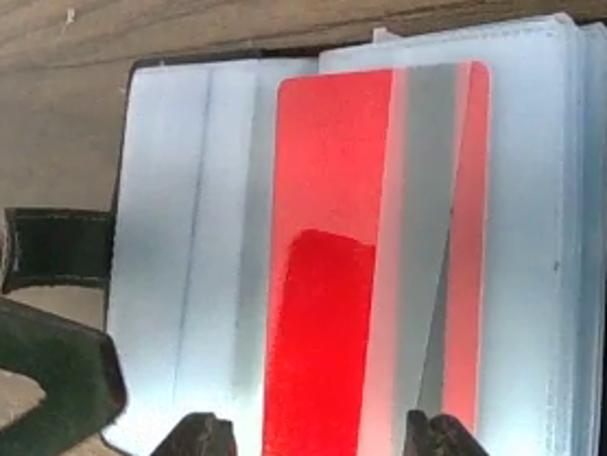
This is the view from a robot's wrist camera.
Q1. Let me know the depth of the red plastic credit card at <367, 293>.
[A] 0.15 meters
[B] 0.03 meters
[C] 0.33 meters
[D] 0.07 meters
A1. [A]

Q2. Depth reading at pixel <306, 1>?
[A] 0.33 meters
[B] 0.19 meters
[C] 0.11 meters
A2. [B]

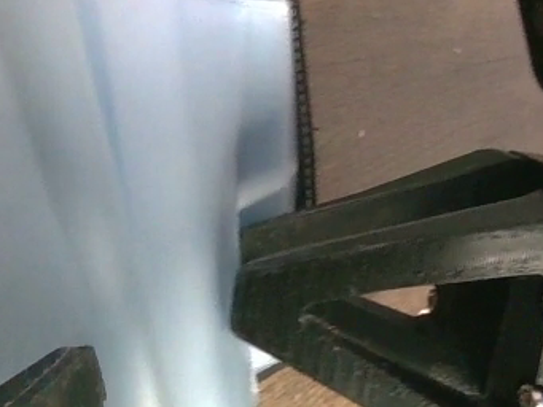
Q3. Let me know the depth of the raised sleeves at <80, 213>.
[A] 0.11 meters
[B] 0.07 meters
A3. [A]

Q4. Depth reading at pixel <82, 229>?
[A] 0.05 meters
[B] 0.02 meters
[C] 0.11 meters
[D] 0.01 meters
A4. [C]

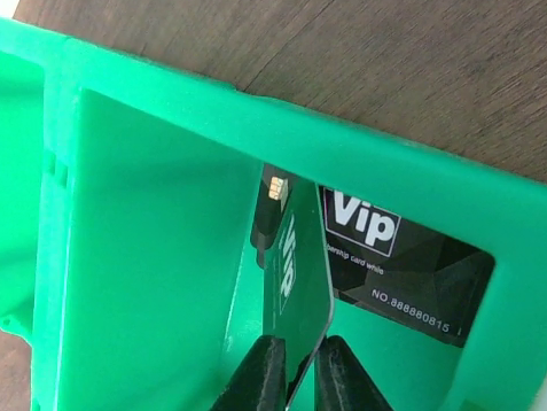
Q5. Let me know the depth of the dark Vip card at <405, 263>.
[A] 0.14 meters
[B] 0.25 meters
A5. [A]

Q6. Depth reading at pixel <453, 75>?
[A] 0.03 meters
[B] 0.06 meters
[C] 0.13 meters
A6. [C]

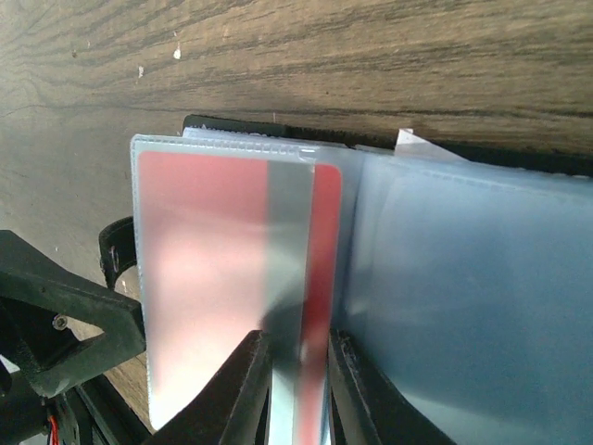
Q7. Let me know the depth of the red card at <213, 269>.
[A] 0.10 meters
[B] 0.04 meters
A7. [A]

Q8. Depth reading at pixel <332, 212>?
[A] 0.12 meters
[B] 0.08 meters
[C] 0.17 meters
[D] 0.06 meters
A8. [B]

